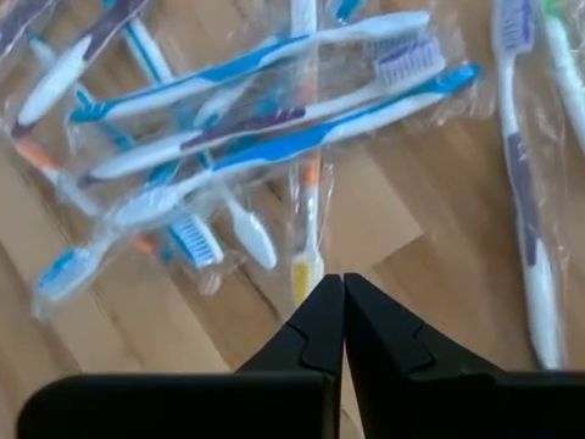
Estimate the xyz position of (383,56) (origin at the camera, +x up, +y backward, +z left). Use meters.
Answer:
(0.071, -0.171, -0.040)

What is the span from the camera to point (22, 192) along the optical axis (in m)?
0.242

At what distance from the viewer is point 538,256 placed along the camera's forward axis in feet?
0.543

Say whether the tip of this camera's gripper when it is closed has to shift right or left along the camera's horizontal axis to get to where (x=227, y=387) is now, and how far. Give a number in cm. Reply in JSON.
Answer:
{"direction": "left", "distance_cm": 2.1}

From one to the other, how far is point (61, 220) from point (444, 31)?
228 millimetres

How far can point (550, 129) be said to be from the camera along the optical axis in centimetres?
16.2

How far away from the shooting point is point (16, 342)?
9.88 inches

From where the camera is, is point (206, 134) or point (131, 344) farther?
point (131, 344)

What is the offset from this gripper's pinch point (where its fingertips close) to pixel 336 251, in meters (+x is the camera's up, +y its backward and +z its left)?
(0.003, -0.087, -0.007)

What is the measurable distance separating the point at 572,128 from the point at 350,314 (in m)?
0.146

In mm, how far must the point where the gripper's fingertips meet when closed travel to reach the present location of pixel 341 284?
15

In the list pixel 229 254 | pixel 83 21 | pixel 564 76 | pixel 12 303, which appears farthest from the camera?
pixel 12 303

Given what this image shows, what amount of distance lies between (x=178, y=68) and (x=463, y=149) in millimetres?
151

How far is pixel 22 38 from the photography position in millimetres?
231

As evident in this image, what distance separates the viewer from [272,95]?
0.590ft

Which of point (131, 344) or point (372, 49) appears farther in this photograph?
point (131, 344)

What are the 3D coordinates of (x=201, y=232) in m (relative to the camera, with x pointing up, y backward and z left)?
(-0.006, -0.192, 0.043)

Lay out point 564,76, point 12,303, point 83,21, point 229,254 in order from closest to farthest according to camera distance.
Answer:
1. point 564,76
2. point 229,254
3. point 83,21
4. point 12,303

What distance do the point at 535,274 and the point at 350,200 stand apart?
89mm

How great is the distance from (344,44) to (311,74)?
20mm

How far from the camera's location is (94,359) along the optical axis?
0.237m

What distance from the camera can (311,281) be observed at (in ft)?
0.628

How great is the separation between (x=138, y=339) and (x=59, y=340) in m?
0.056

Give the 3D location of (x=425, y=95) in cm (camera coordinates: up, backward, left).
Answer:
(5.4, -17.0, -5.8)

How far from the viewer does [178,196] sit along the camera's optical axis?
18.1 cm

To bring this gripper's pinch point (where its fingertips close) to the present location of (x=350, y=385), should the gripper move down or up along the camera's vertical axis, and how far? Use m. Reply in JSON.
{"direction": "down", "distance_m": 0.064}
